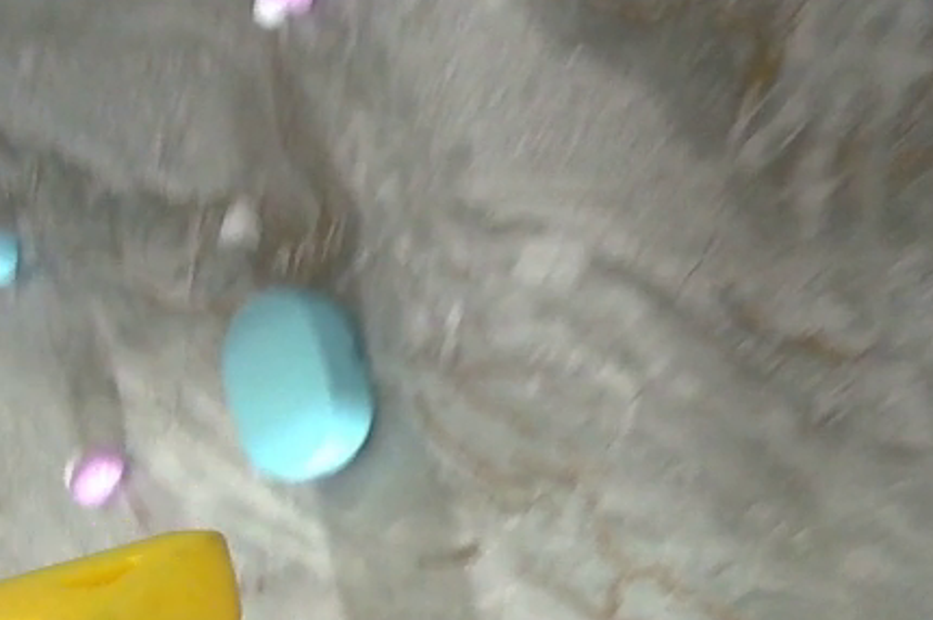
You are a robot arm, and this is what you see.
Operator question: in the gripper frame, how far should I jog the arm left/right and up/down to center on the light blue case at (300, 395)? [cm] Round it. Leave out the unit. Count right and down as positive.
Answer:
[-9, 8]
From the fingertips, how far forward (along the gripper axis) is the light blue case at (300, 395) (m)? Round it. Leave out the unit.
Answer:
0.14
